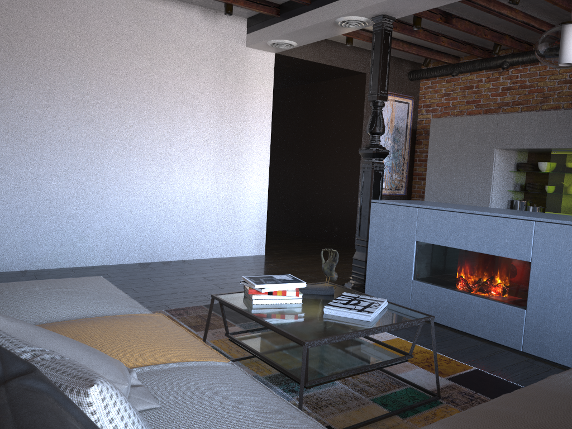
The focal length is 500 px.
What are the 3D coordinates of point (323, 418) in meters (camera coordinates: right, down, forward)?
(0.16, 0.85, 2.09)

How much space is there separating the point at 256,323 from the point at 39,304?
1.48 metres

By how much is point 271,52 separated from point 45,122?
263cm

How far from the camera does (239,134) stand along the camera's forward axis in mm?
5701

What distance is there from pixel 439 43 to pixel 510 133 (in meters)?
1.33

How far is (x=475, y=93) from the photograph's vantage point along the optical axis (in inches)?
261

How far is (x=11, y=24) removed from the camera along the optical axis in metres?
4.29

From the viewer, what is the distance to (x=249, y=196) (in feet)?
19.3

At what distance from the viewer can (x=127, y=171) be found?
16.4ft

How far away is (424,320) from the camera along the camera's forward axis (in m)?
2.23

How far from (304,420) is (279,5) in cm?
461

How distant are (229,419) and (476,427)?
26.1 inches

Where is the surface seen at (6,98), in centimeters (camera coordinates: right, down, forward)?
(-244, -104, 432)

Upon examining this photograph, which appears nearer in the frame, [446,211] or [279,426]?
[279,426]

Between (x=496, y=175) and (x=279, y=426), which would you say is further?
(x=496, y=175)

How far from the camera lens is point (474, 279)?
10.9ft

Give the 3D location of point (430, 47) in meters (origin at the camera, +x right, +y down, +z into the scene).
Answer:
(1.87, -2.20, 6.41)

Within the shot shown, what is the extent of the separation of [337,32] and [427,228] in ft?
7.64

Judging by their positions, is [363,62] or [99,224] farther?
[363,62]

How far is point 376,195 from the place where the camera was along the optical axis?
14.3ft

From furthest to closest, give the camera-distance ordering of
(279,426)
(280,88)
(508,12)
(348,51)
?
(280,88) → (348,51) → (508,12) → (279,426)

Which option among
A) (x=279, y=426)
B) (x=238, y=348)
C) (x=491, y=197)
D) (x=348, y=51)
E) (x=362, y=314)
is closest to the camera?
(x=279, y=426)

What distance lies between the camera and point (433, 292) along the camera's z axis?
3570 millimetres
